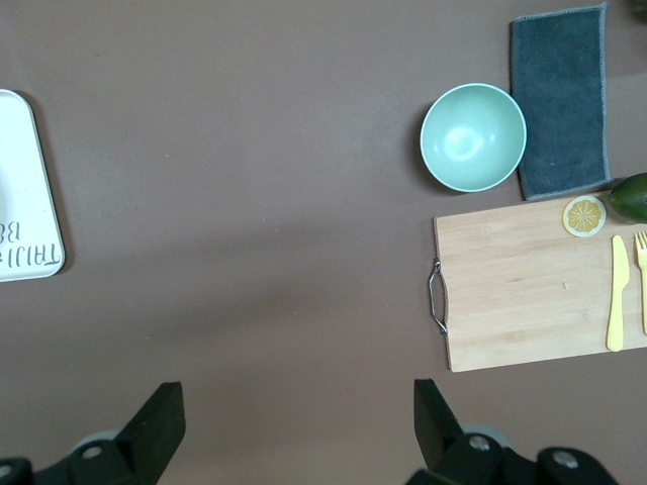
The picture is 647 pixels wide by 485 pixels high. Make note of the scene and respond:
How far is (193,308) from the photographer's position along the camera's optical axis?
0.586 meters

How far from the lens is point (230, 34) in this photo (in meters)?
0.523

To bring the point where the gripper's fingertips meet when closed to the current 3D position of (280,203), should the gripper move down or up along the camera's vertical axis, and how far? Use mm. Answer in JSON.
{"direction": "up", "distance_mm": 117}

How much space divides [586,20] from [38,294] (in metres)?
0.866

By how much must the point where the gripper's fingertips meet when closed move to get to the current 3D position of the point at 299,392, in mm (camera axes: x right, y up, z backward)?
(-30, -170, -441)

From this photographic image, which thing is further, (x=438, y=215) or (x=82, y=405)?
(x=82, y=405)

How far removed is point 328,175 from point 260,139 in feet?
0.349

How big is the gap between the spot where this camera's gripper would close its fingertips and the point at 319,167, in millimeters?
420

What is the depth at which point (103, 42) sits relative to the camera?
1.732ft

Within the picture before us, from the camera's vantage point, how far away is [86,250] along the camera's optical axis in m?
0.574

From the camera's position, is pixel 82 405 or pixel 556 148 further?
pixel 82 405

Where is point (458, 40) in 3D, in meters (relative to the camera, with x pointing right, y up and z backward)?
(0.178, 0.273, -0.520)

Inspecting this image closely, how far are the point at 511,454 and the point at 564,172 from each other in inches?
21.46

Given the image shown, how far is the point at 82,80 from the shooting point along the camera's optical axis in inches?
21.10

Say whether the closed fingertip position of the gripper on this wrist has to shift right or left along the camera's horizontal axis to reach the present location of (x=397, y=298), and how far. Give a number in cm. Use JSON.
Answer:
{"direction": "right", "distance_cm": 11.7}

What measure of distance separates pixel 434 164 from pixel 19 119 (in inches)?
22.74

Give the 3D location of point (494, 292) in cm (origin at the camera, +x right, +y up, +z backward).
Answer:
(24.4, -7.0, -56.3)

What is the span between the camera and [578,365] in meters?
0.586

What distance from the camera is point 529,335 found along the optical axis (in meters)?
0.572

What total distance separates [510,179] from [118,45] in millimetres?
571

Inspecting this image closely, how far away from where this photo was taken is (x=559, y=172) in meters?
0.542

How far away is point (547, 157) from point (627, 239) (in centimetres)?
16.5

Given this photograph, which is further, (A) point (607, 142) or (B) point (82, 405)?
(B) point (82, 405)

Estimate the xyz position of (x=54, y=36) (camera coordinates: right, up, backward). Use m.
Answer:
(-0.370, 0.282, -0.528)

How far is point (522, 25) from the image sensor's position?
512mm
